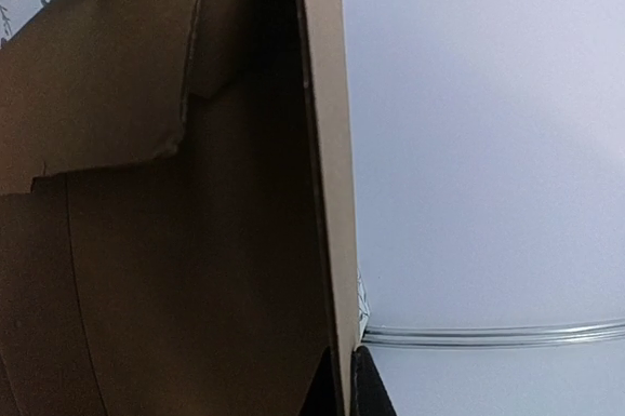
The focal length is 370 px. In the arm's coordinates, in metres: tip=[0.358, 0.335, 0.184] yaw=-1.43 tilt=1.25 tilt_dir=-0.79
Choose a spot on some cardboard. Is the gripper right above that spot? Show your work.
Cardboard: pixel (174, 280)
Where the gripper would land: (54, 288)
Gap right in the picture ≈ 0.028 m
Gap up in the picture ≈ 0.014 m
Picture right, in the arm's axes = (cos(yaw), sin(yaw)) = (cos(-1.43), sin(-1.43)) = (0.140, -0.990)
Picture up, in the arm's axes = (-sin(yaw), cos(yaw)) = (0.990, 0.140)
Move = gap right × picture right + gap up × picture up = 0.028 × (0.140, -0.990) + 0.014 × (0.990, 0.140) = (0.018, -0.026) m
Target = tip + move = (0.358, 0.335) + (0.018, -0.026) = (0.376, 0.309) m
Distance to move = √(0.018² + (-0.026)²) = 0.032 m
Lined up (within 0.02 m)? 0.032 ≥ 0.02, so no
